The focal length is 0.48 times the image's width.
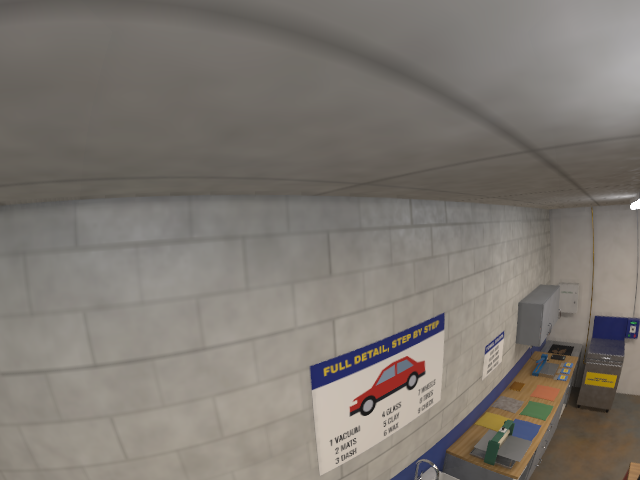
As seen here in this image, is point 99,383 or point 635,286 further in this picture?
point 635,286

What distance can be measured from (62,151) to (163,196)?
604mm

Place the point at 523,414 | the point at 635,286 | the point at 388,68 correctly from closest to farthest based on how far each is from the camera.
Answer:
the point at 388,68, the point at 523,414, the point at 635,286

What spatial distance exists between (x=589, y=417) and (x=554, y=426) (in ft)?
3.506

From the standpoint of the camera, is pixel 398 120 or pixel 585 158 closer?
pixel 398 120

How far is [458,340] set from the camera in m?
2.070

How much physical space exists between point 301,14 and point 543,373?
4.242 metres

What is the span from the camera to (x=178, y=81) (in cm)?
26.2

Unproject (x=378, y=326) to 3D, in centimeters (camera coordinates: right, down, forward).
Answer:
(30.7, 45.4, 155.1)

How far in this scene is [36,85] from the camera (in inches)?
7.13

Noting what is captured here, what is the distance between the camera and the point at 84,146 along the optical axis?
1.227 feet

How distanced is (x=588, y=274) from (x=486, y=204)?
3.068 metres

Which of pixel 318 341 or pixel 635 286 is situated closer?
pixel 318 341

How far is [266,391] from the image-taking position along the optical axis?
116.6 centimetres

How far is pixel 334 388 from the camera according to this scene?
136.7cm

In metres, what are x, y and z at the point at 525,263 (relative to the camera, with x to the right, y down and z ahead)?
(2.443, 0.279, 3.083)

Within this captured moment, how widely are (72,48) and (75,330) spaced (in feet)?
3.169

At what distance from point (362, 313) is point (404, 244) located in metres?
0.473

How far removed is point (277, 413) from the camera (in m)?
1.190

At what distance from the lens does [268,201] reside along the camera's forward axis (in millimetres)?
1200

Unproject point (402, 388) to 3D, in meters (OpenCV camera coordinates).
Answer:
(0.501, 0.901, 1.670)

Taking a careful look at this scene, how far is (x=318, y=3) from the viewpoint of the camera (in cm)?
17.5

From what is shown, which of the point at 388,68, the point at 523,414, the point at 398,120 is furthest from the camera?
the point at 523,414
